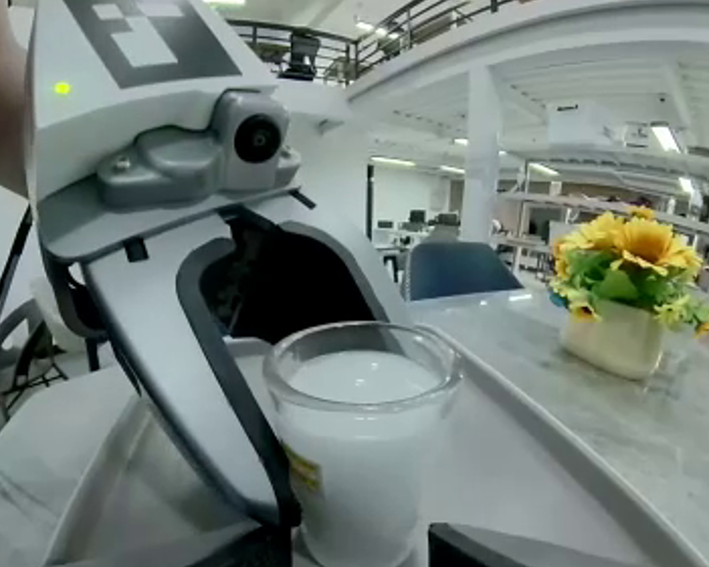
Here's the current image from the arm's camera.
depth margin the spot at (289, 156) over the cup seen at (356, 440): 8 cm.
the spot at (398, 513) camera depth: 7 cm.
the spot at (481, 210) vs the spot at (370, 257) depth delta: 280 cm.
closer: the spot at (493, 190) or the spot at (223, 515): The spot at (223, 515).
the cup seen at (356, 440) to the spot at (370, 257) straight line: 10 cm.
the spot at (611, 321) distance from viewpoint: 27 cm.
